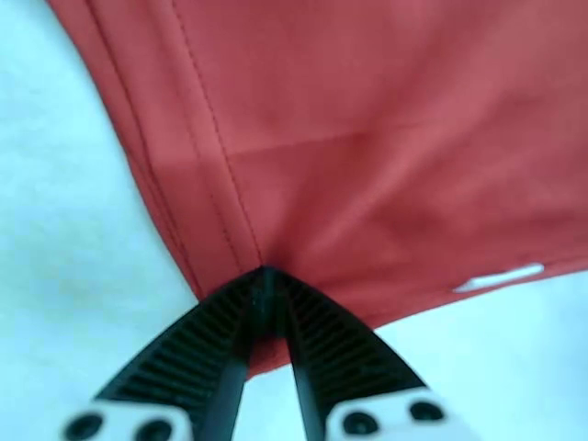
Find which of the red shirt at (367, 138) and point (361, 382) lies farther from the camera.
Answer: The red shirt at (367, 138).
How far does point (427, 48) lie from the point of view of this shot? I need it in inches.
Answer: Around 4.6 in.
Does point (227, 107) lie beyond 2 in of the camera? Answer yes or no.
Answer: Yes.
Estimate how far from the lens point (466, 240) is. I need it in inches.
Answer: Around 5.3 in.
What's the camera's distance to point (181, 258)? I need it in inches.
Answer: Around 4.9 in.
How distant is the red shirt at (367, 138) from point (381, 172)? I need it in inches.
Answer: Around 0.4 in.
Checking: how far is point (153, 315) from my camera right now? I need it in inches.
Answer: Around 5.2 in.
